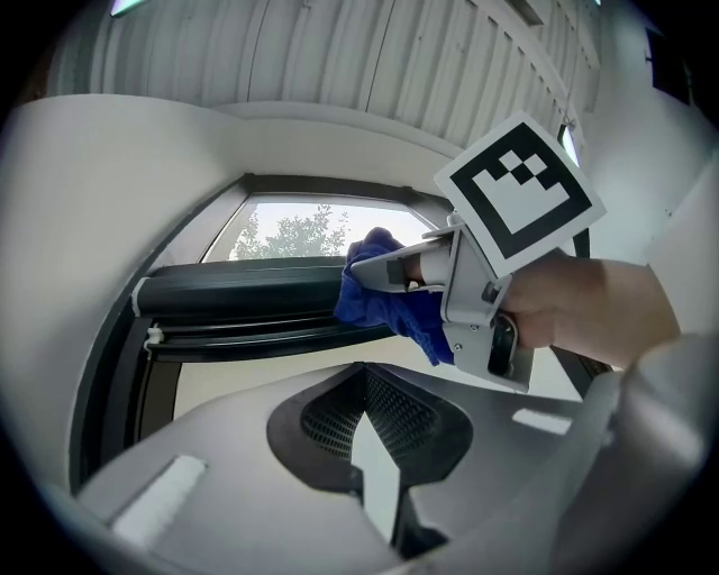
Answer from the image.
Quick one: depth of the cloth at x=387, y=300 in centimetres? Return JSON. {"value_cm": 15.2}
Say the depth of the spot at x=240, y=198. Measure in centimetres. Return JSON. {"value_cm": 59.1}
Would you say the dark bar at x=236, y=291 sits under 40 cm away from the camera? Return JSON. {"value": true}
Calculate the distance from the dark bar at x=236, y=291 to the cloth at x=387, y=300. Measure in centimetres. Return JSON. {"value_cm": 16.0}
Does the camera see the spot at x=379, y=188 at a greater distance than the spot at x=339, y=400? Return JSON. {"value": true}
If you stretched a string from the spot at x=379, y=188 straight to the spot at x=240, y=198, how long would it be in centimetres? Return JSON. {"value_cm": 76.3}
Tell me the distance from the viewpoint to the spot at x=233, y=400. Measure in centimetres. Return JSON. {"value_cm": 4.5}
The spot at x=287, y=197 — depth in centimetres? Return JSON. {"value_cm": 81.0}
